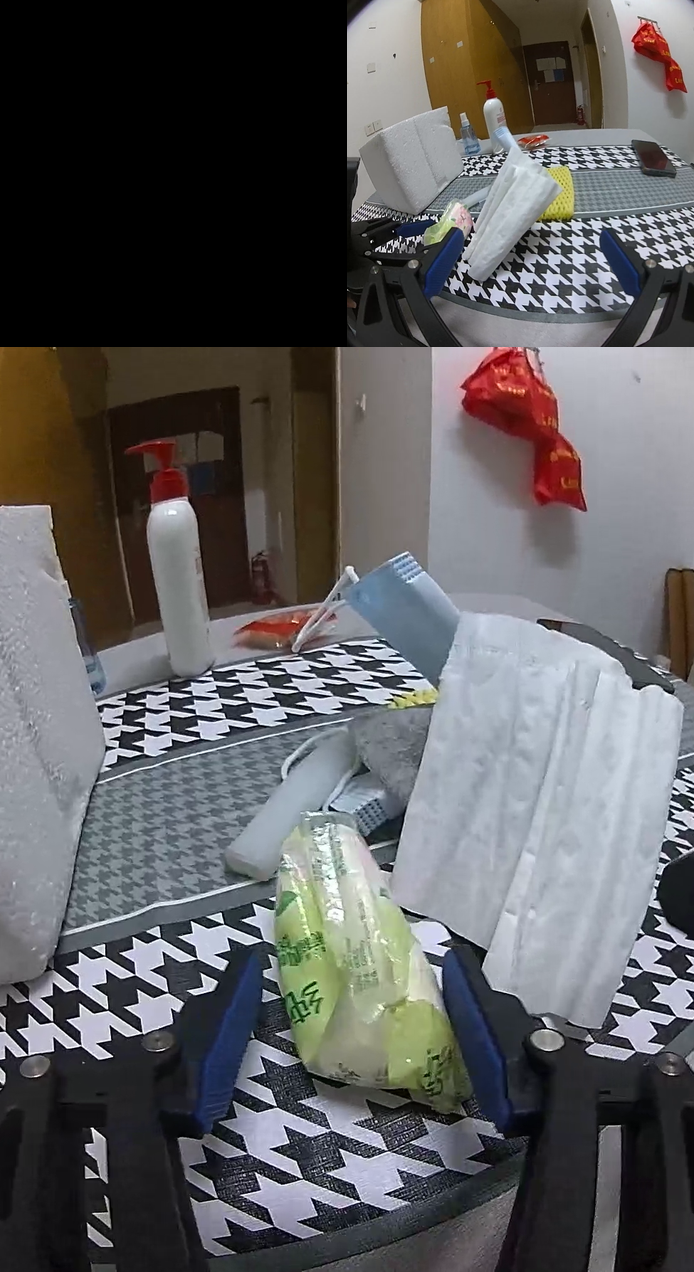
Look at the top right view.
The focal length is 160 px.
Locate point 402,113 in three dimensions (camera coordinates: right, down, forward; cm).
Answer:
(-107.0, -54.8, 111.3)

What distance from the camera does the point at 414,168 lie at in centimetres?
24.1

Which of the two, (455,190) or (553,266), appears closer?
(553,266)

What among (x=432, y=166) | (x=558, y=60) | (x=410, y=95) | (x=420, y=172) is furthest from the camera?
(x=558, y=60)

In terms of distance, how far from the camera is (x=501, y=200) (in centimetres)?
16.2

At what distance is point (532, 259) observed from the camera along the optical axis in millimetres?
150

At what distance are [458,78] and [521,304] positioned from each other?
1.67 m

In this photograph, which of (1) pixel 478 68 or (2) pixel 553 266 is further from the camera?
(1) pixel 478 68

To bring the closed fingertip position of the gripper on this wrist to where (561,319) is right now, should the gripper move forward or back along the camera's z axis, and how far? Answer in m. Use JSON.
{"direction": "back", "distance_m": 0.038}

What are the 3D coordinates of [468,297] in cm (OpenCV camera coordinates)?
(-5.3, 11.8, 11.9)

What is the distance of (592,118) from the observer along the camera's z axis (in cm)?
250.7

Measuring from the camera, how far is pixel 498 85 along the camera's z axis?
180.3 centimetres

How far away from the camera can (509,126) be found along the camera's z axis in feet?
7.16

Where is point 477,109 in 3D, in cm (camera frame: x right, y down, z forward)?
(-40.7, -59.8, 142.1)

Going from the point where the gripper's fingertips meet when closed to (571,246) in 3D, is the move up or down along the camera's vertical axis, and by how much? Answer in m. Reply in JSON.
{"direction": "down", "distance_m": 0.034}

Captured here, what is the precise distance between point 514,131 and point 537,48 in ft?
7.68

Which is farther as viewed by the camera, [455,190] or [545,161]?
[545,161]

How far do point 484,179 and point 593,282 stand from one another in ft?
0.87

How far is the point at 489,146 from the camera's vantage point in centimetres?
51.9

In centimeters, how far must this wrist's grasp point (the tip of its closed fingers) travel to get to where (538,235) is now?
5.9

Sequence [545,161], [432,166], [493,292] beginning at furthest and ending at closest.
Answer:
[545,161], [432,166], [493,292]

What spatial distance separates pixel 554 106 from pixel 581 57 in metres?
1.38

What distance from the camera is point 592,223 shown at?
0.570 feet

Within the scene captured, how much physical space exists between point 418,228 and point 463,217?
65 millimetres

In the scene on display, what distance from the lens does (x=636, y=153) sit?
0.28m

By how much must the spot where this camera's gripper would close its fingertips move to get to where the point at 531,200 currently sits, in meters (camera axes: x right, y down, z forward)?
(0.000, -0.021, 0.007)

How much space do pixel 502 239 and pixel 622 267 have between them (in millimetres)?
96
